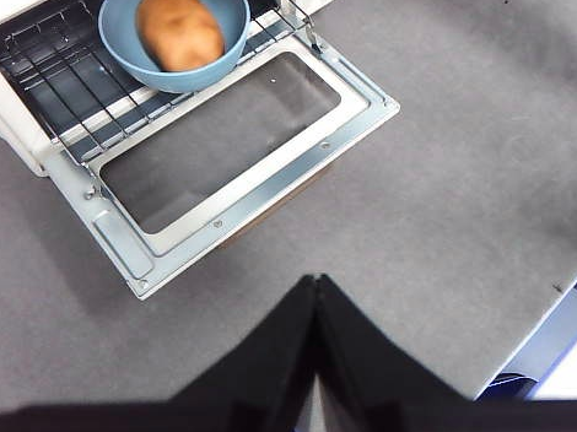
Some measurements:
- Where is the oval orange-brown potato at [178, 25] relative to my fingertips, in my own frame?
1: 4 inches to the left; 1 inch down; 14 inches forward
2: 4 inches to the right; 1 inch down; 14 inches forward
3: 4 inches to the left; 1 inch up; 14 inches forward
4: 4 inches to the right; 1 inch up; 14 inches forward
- 3
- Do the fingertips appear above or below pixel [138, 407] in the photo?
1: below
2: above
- 2
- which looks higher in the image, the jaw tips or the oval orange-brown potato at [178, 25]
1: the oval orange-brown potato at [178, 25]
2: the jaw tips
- 1
